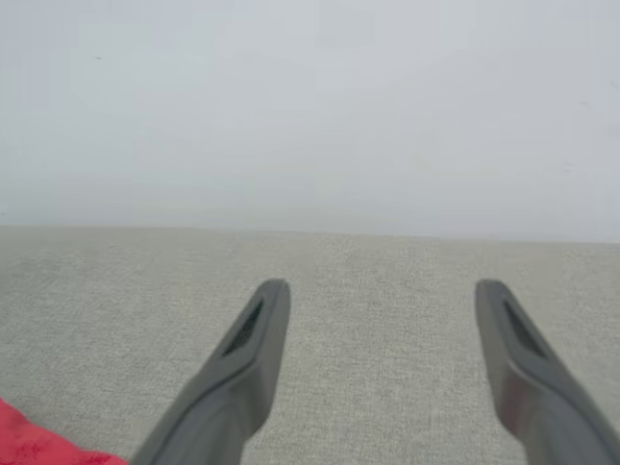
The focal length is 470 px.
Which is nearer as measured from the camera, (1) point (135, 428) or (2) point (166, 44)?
(1) point (135, 428)

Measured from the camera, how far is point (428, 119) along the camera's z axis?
57.3 centimetres

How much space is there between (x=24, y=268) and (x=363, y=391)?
0.37 meters

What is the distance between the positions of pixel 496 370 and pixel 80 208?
2.633 ft

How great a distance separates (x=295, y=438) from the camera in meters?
0.27

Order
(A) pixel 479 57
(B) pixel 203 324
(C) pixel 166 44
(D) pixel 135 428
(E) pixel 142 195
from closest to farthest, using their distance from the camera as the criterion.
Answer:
(D) pixel 135 428
(B) pixel 203 324
(A) pixel 479 57
(C) pixel 166 44
(E) pixel 142 195

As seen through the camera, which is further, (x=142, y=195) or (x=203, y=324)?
(x=142, y=195)

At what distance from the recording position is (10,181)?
31.35 inches

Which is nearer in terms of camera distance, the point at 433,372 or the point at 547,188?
the point at 433,372

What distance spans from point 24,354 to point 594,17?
611 millimetres

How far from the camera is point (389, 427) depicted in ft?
0.88

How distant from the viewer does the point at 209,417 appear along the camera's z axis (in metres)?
0.07

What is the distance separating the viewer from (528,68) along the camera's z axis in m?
0.52

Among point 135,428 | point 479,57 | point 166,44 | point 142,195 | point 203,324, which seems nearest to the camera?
point 135,428

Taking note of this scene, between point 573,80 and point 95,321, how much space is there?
538 millimetres

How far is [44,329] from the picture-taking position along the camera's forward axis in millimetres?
395

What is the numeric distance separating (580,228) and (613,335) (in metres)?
0.31

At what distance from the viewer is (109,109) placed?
2.243 ft

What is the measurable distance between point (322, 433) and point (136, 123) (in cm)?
54.4

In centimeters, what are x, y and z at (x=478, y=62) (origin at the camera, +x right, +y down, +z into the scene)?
(19.1, -19.3, 52.9)

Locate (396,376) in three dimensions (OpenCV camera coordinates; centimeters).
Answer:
(5.7, 9.5, 30.3)

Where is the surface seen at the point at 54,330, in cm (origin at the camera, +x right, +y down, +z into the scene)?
(-19.8, 7.8, 39.1)

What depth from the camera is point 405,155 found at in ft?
1.98
